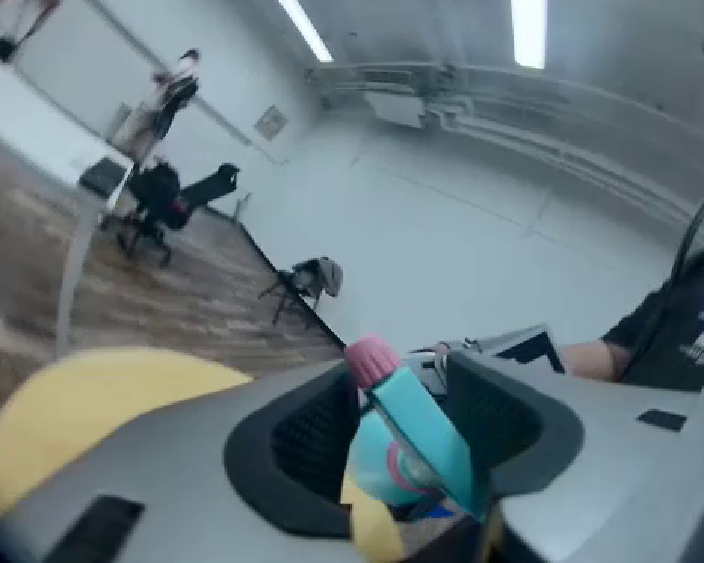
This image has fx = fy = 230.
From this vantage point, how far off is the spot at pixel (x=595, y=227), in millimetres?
1543 mm

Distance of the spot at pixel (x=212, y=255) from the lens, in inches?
117.2 in

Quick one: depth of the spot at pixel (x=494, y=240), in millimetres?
2187 mm

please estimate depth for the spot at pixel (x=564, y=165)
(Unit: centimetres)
147.8 cm

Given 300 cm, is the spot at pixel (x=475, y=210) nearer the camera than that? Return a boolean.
True

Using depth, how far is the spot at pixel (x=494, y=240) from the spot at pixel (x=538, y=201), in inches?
29.2 in

